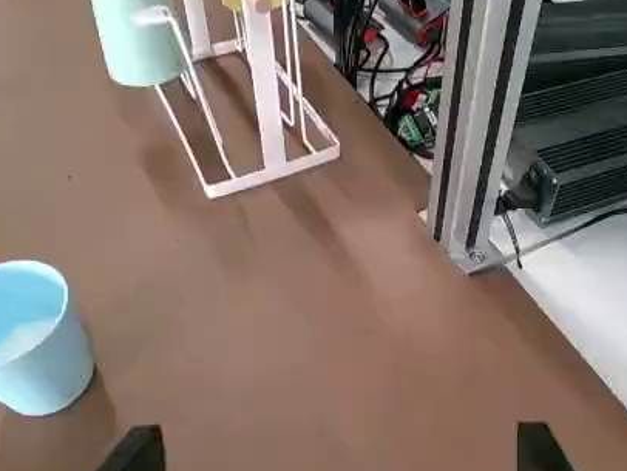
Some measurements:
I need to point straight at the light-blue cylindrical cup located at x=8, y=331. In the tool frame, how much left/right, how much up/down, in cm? 24 cm to the left; 5 cm down
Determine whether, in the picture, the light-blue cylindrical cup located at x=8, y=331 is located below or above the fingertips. above
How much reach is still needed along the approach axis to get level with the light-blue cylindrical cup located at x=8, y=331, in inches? 9 in
